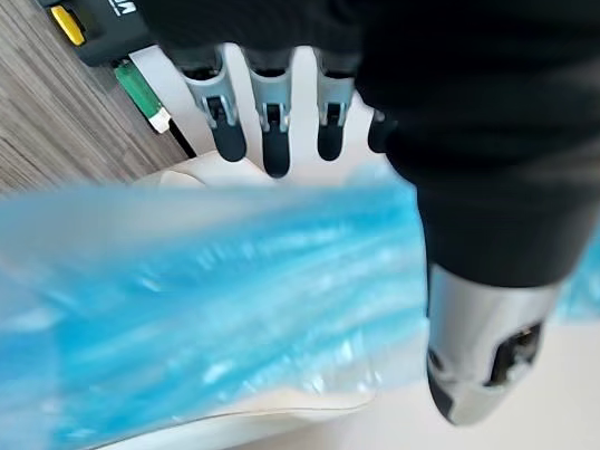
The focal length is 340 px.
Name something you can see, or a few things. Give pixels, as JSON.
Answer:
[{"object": "bag", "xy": [171, 318]}]

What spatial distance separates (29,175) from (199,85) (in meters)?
1.032

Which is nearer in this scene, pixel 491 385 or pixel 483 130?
pixel 483 130

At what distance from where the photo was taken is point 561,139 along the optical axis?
0.047 meters

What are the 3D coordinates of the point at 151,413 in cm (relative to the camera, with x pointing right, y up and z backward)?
(-7.1, -9.1, -16.4)

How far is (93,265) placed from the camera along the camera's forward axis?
0.468ft

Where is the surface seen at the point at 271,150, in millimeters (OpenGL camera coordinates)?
(-14, 37, -169)

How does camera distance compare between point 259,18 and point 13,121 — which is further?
point 13,121

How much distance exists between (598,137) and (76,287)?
168 millimetres

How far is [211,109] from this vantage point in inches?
5.86

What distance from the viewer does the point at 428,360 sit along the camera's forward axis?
0.297ft

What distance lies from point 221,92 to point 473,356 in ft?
0.416

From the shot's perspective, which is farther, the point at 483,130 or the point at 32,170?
the point at 32,170

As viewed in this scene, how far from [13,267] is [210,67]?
0.115 meters

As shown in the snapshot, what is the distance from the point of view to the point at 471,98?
0.048m

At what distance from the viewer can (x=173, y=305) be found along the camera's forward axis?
0.150 meters

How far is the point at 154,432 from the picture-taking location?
1.894ft

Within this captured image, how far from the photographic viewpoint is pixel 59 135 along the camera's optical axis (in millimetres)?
1037
